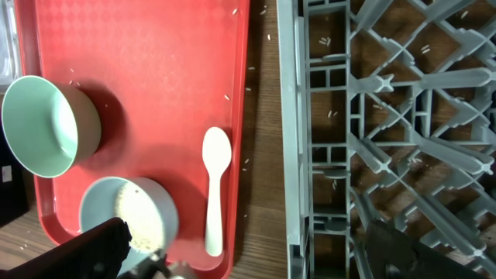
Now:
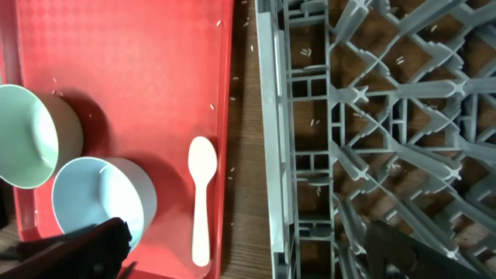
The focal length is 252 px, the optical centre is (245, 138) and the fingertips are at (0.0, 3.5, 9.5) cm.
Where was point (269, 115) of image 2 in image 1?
[288, 105]
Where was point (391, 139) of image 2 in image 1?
[414, 131]
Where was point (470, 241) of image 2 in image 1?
[494, 240]
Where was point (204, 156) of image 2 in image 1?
[219, 147]
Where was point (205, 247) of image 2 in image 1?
[218, 238]
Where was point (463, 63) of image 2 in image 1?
[495, 52]
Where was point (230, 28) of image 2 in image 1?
[247, 16]
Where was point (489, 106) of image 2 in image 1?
out of view
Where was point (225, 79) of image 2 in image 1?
[241, 69]
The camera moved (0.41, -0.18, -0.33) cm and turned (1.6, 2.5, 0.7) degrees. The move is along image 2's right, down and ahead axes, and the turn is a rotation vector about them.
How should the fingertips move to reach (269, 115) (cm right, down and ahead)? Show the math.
Match in image 1: (288, 105)
Lens distortion: small
Without the rotation = (288, 105) rotated by (-1.6, -2.5, -0.7) degrees = (276, 112)
Disparity in x = 276 - 269 = 7 px, too small to triangulate
Depth ~ 16.1 cm
Right of the camera = (x - centre x) * depth / focal length = (269 - 245) * 16.1 / 252 = 1.5 cm
Down from the camera = (y - centre y) * depth / focal length = (115 - 138) * 16.1 / 252 = -1.5 cm
Offset = (right, down, depth) - fingertips = (1.5, -1.5, 16.1) - (0.0, 3.5, 9.5) = (1.5, -5.0, 6.6) cm
Would the fingertips close on that exact spot? no
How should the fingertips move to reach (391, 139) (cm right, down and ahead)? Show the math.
Match in image 1: (414, 131)
Lens distortion: small
Without the rotation = (414, 131) rotated by (-1.6, -2.5, -0.7) degrees = (398, 136)
Disparity in x = 398 - 391 = 7 px, too small to triangulate
Depth ~ 22.4 cm
Right of the camera ~ 13.1 cm
Down from the camera ~ 0.0 cm
Offset = (right, down, depth) - fingertips = (13.1, 0.0, 22.4) - (0.0, 3.5, 9.5) = (13.1, -3.5, 12.9) cm
Would the fingertips close on that exact spot? no
